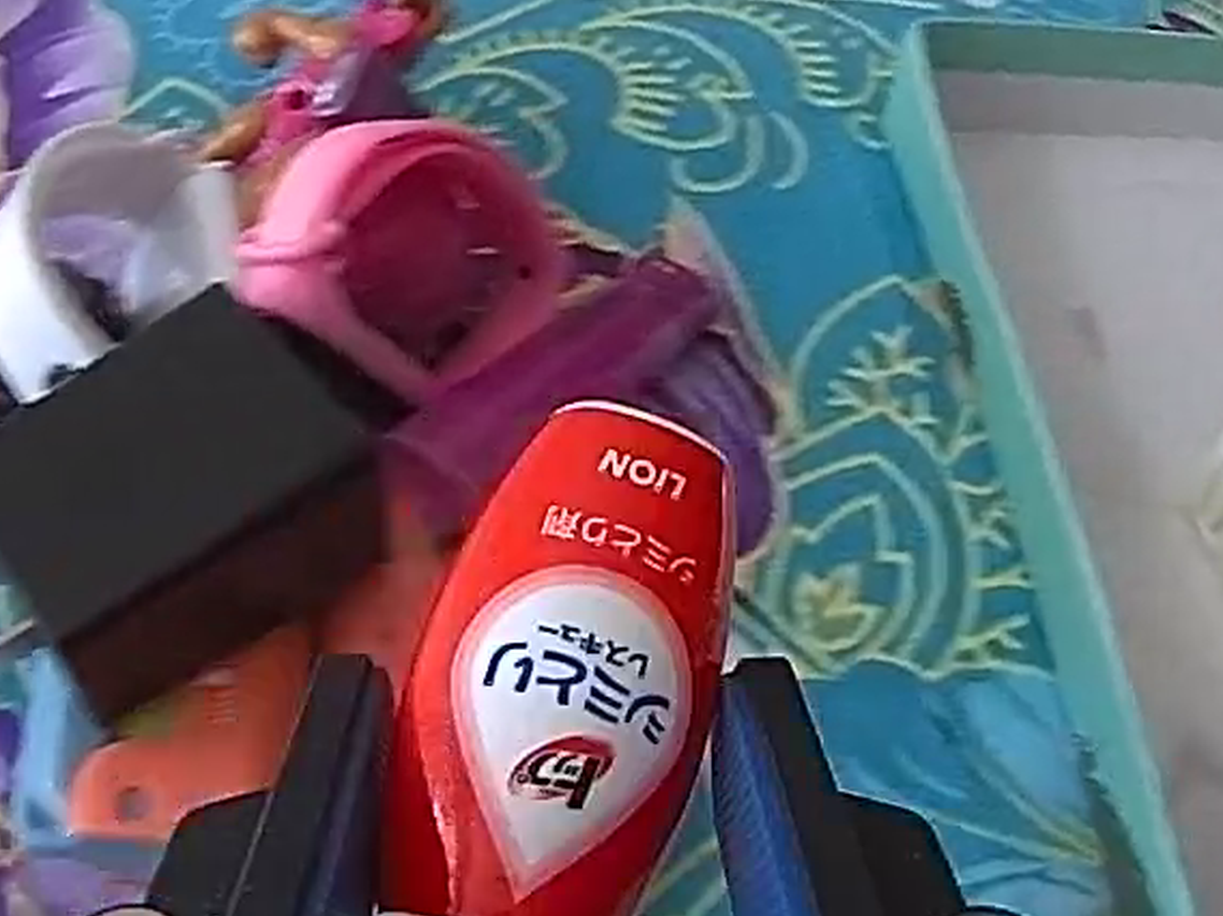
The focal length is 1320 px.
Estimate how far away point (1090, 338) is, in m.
0.255
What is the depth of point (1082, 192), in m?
0.282
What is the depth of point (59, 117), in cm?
27.3
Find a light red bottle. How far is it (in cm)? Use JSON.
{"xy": [555, 697], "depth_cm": 10.9}
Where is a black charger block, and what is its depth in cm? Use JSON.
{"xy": [173, 504], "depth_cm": 16.7}
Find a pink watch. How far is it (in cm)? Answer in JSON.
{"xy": [400, 241], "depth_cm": 22.5}
